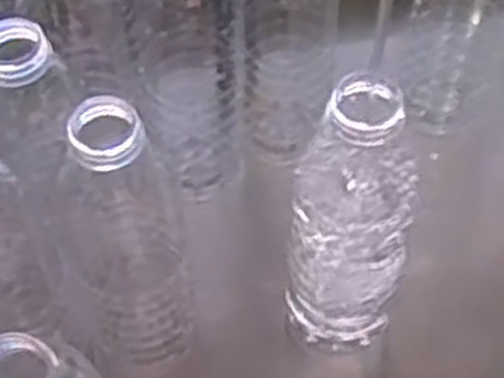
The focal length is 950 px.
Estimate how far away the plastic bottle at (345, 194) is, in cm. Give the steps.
Edge pixels: (371, 73), (332, 348)
True size ≈ 14.2 cm
Size in pixels = sqrt((371 - 332)^2 + (348 - 73)^2) = 278 px
Distance = focal length * true size / size in pixels = 950 * 14.2 / 278 = 48.5 cm
